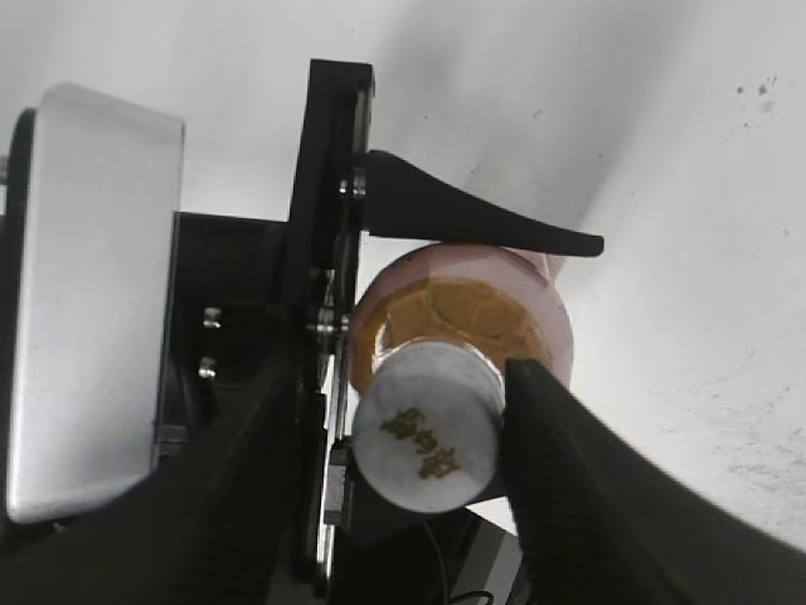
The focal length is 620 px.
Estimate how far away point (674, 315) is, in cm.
31.2
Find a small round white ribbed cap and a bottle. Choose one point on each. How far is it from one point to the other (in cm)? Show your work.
Small round white ribbed cap: at (426, 422), depth ≈ 11.9 cm
Bottle: at (455, 309), depth ≈ 16.2 cm
Offset across the image ≈ 2.2 cm
Depth offset = 16.2 - 11.9 = 4.3 cm
Total distance = √(offset across the image² + depth offset²) = √(2.2² + 4.3²) = 4.8 cm
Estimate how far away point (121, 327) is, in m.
0.106
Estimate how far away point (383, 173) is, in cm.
16.9
